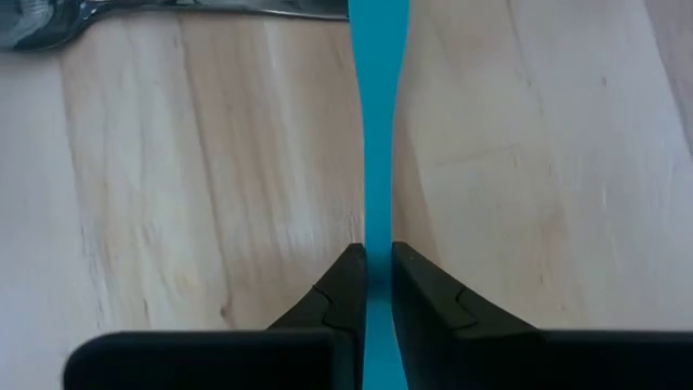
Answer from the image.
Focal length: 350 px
From the camera's view, does the metal spoon at <44, 22> sit to the right or to the left of the teal plastic utensil at <378, 129>?
=> Left
Should the gripper be moved down or up in the picture so that it moves away from the teal plastic utensil at <378, 129>?
=> Down
Which way does the metal spoon at <44, 22> have to go in the picture to reach the teal plastic utensil at <378, 129>? Up or down?
=> Down
Is advancing the gripper 1.2 inches enough to take its fingertips past the teal plastic utensil at <378, 129>? (Y/N)
=> Y
